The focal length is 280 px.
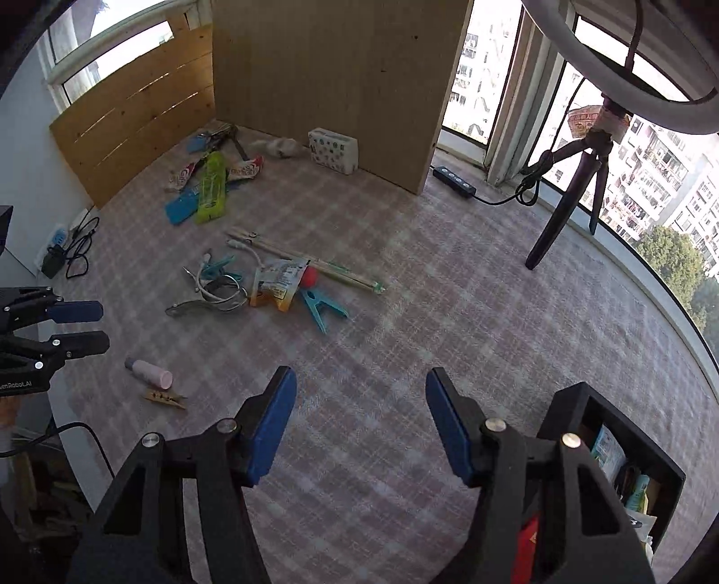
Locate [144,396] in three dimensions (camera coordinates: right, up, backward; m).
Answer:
(-0.237, -0.107, -0.220)

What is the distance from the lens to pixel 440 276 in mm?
284

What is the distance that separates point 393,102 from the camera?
268 mm

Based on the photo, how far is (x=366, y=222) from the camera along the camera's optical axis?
0.319 m

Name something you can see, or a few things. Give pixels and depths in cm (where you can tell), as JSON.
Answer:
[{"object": "black container", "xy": [629, 426]}, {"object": "bottle", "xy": [149, 373], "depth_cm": 21.6}]

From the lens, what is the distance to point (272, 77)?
334mm

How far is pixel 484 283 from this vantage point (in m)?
0.279

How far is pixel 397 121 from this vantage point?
284mm

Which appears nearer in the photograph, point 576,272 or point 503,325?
point 503,325

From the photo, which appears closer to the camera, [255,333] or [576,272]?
[255,333]

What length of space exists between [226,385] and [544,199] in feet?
1.561

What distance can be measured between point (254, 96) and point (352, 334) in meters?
0.471

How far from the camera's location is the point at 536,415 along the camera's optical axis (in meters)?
0.211

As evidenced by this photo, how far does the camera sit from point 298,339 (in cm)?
25.3

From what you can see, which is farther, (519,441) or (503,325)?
(503,325)

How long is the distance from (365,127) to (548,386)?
1.238 ft

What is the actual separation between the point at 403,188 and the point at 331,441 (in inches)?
12.23

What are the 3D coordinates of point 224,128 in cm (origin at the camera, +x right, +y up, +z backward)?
(-26.6, 33.5, -41.8)
